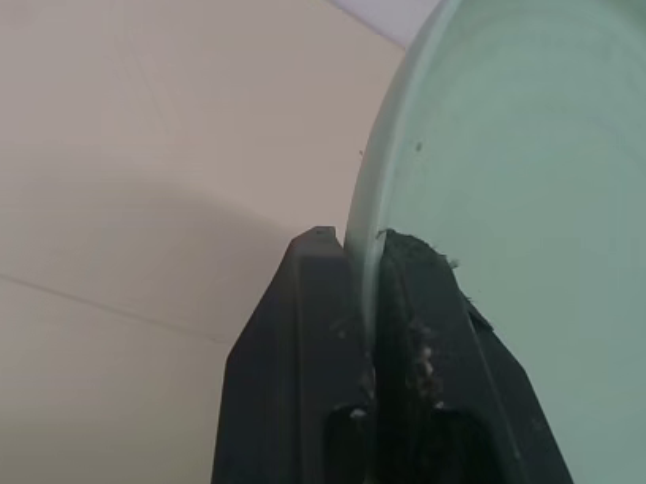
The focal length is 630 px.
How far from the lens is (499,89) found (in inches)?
5.35

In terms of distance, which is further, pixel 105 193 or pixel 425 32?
pixel 105 193

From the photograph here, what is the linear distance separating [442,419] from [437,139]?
72 mm

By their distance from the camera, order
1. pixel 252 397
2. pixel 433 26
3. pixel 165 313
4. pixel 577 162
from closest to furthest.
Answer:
pixel 252 397 → pixel 433 26 → pixel 577 162 → pixel 165 313

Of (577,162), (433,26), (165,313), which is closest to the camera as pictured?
(433,26)

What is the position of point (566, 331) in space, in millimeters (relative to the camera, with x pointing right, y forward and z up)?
(57, 149, -21)

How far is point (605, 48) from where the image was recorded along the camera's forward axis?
0.157 meters

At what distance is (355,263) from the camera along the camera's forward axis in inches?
3.43

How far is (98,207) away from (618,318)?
0.716 ft

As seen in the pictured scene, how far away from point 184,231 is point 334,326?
24.3 cm

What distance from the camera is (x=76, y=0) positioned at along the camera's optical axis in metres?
0.315

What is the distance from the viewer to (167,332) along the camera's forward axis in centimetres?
27.0

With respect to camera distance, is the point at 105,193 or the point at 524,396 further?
the point at 105,193

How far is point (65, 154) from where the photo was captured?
0.284 meters

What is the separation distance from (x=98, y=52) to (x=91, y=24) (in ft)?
0.056

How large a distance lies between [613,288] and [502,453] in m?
0.116

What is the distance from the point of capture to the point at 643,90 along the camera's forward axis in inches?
6.50

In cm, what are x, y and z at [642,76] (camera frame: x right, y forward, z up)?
(8.4, 16.4, 4.4)

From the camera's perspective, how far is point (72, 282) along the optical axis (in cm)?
26.0

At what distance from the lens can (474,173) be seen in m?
0.132

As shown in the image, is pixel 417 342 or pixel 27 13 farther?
pixel 27 13

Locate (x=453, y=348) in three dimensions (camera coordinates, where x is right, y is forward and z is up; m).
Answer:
(0.014, 0.070, -0.012)

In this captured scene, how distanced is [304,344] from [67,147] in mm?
252
